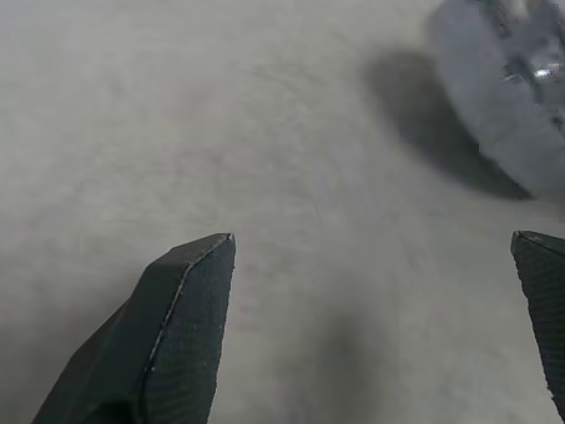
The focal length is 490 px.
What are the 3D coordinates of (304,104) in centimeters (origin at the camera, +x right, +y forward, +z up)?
(0.9, 18.4, 4.1)

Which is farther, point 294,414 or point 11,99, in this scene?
point 11,99

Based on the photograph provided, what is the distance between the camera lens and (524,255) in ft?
0.323

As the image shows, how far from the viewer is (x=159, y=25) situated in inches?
7.41

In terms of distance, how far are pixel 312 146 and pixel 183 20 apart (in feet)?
0.252

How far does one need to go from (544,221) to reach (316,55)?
11.5cm

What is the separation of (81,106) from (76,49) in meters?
0.029

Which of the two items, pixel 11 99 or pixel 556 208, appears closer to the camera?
pixel 11 99

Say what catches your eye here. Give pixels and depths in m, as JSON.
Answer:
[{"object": "housing", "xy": [507, 90], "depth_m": 0.166}]

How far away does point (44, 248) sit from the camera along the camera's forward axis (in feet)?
0.387

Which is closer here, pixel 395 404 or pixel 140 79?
pixel 395 404

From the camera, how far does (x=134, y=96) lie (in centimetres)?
15.9

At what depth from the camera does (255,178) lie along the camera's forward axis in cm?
15.2

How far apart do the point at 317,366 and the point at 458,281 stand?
0.058m

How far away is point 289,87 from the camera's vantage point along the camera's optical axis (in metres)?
0.188

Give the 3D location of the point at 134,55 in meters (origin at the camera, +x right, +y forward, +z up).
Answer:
(-0.051, 0.172, 0.054)

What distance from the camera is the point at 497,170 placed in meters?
0.192

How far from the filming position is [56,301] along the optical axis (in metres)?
0.111
